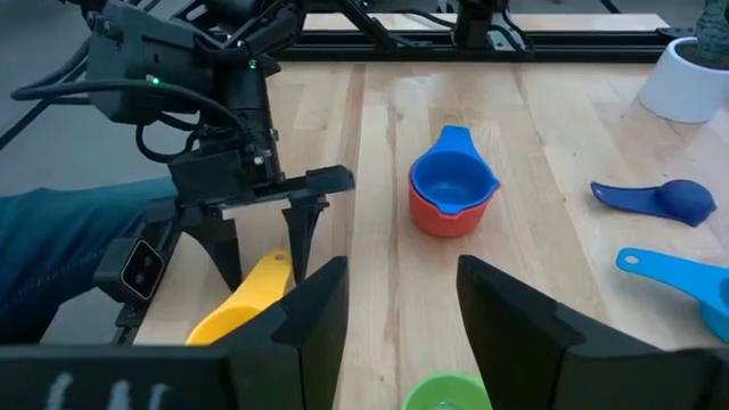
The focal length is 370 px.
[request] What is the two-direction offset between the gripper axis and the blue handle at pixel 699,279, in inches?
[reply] Right 10.7 inches, then down 4.3 inches
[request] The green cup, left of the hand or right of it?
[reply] Right
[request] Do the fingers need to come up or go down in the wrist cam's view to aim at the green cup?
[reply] Down
